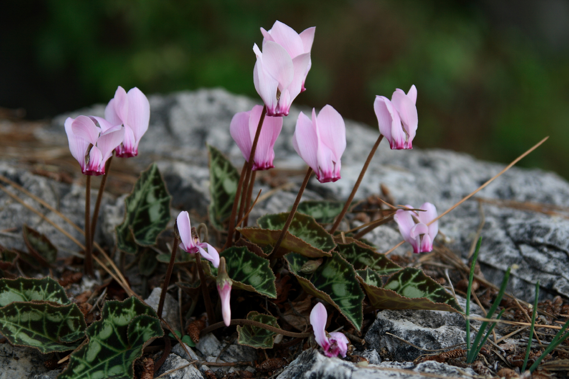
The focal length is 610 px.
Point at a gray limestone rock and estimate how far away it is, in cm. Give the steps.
Pixel: (167, 308)
Edge pixels: (152, 290), (179, 329)
Size in the image = √((179 − 152)² + (329 − 290)²) = 47 px
True size ≈ 2.9 cm
Depth = focal length × true size / size in the image = 610 × 2.9 / 47 = 37.6 cm
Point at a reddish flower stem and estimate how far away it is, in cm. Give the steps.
Pixel: (356, 186)
Edge pixels: (332, 233), (381, 135)
Size in the image = √((381 − 332)² + (233 − 135)²) = 110 px
True size ≈ 6.4 cm
Depth = focal length × true size / size in the image = 610 × 6.4 / 110 = 35.5 cm
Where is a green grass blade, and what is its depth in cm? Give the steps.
Pixel: (468, 296)
Edge pixels: (468, 354), (478, 238)
Size in the image = √((478 − 468)² + (354 − 238)²) = 116 px
True size ≈ 5.8 cm
Depth = focal length × true size / size in the image = 610 × 5.8 / 116 = 30.5 cm
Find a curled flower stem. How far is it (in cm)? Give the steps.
Pixel: (254, 324)
Edge pixels: (202, 329), (311, 333)
Size in the image = √((311 − 202)² + (333 − 329)²) = 109 px
True size ≈ 5.9 cm
Depth = focal length × true size / size in the image = 610 × 5.9 / 109 = 33.0 cm
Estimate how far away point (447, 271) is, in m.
0.422
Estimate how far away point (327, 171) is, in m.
0.314
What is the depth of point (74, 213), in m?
0.466
